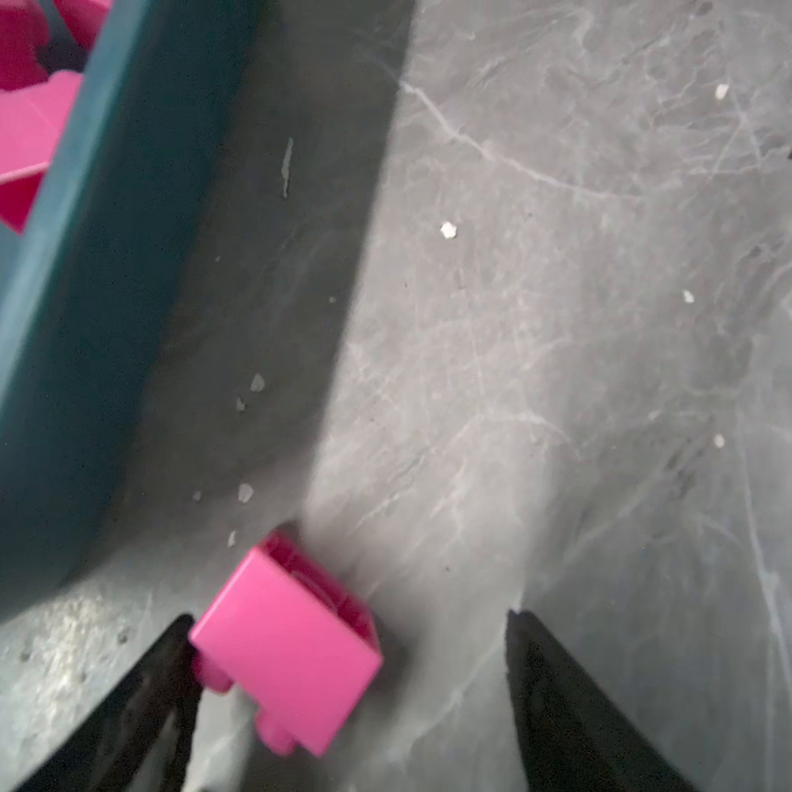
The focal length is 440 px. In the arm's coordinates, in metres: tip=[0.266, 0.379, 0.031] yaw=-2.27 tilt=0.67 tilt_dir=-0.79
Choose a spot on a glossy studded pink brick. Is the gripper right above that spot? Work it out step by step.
Glossy studded pink brick: at (284, 633)
Spot straight below the gripper: (345, 634)
Offset right in the image ≈ -0.012 m
Offset up in the image ≈ 0.003 m
Image right, in the arm's axes = (cos(yaw), sin(yaw)) = (cos(-2.27), sin(-2.27)) = (-0.644, -0.765)
Image up, in the arm's axes = (-sin(yaw), cos(yaw)) = (0.765, -0.644)
Move = offset right × image right + offset up × image up = -0.012 × (-0.644, -0.765) + 0.003 × (0.765, -0.644) = (0.010, 0.007) m
New position = tip + move = (0.266, 0.379) + (0.010, 0.007) = (0.276, 0.386) m
Distance to move = √(0.010² + 0.007²) = 0.012 m
Lined up (within 0.02 m)? 0.012 < 0.02, so yes
